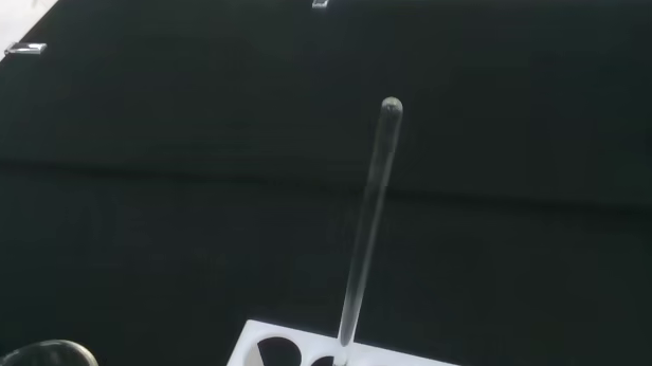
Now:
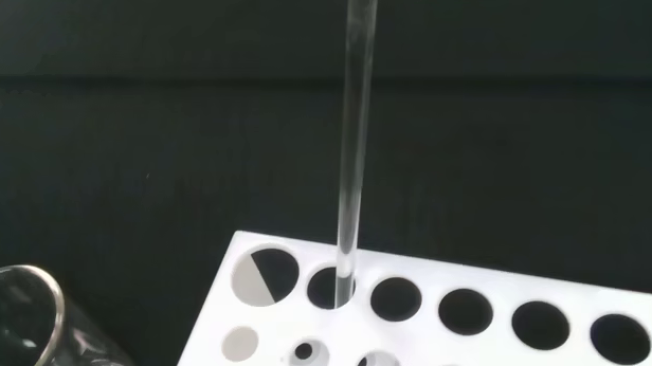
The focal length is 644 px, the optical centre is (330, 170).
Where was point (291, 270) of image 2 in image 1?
[293, 356]
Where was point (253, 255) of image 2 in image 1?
[260, 341]
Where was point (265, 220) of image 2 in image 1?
[262, 308]
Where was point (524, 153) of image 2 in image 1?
[489, 263]
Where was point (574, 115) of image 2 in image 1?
[532, 232]
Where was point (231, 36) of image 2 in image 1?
[237, 138]
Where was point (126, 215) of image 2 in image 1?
[137, 296]
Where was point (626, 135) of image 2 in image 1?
[575, 253]
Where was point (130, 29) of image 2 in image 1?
[146, 125]
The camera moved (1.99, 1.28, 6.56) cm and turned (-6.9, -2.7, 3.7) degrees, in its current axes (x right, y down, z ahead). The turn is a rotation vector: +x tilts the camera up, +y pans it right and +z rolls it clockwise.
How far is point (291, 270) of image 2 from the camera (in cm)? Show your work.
In image 1: (293, 356)
Lens distortion: small
Corrected for the turn = (293, 356) rotated by (6.9, 2.7, -3.7) degrees = (333, 275)
Shift in x = 333 - 291 = 42 px
Pixels from centre = 333 - 330 = 3 px
Depth = (focal length * move right - pixels from centre * move ahead) / shift = (644 * 1.99 - 3 * 6.56) / 42 = (1281.56 - 19.68) / 42 = 1261.88 / 42 = 30.0 cm
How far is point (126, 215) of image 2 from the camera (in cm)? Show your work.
In image 1: (137, 296)
Lens distortion: small
Corrected for the turn = (137, 296) rotated by (6.9, 2.7, -3.7) degrees = (178, 227)
Shift in x = 178 - 126 = 52 px
Pixels from centre = 178 - 330 = -152 px
Depth = (focal length * move right - pixels from centre * move ahead) / shift = (644 * 1.99 - (-152) * 6.56) / 52 = (1281.56 - (-997.12)) / 52 = 2278.68 / 52 = 43.8 cm
